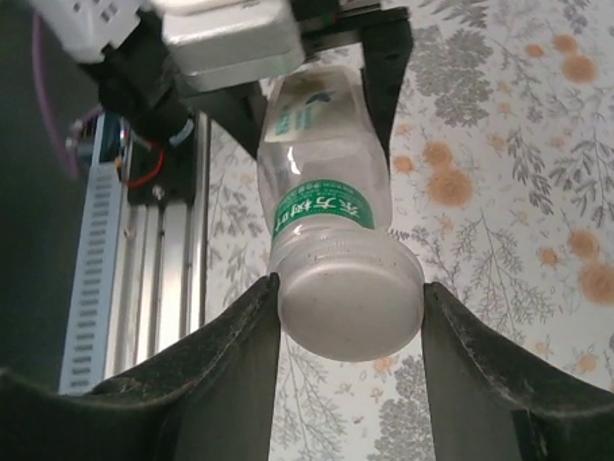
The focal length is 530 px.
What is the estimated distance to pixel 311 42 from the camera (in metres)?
0.223

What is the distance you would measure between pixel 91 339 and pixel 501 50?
546mm

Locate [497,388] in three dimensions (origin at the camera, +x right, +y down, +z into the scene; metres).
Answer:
(0.027, 0.023, 0.073)

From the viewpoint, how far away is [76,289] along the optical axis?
0.553 m

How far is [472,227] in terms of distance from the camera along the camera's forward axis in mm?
520

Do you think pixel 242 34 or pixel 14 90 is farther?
pixel 14 90

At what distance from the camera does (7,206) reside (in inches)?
23.95

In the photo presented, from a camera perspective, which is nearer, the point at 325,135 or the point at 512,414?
the point at 512,414

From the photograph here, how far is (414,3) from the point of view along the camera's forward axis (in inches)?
25.89

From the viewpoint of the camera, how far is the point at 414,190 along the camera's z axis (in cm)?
54.6

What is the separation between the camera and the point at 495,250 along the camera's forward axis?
506mm

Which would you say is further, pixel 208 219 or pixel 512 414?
pixel 208 219

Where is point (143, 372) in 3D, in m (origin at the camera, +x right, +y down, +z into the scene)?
(-0.025, 0.022, 0.086)

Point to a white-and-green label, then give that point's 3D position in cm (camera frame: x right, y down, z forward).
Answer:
[323,205], at (0.6, -0.9, 19.7)

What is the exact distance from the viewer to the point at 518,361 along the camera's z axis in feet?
0.282

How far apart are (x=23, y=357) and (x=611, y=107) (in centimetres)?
65.9

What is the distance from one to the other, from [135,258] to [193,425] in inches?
20.16

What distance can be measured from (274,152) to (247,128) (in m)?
0.042
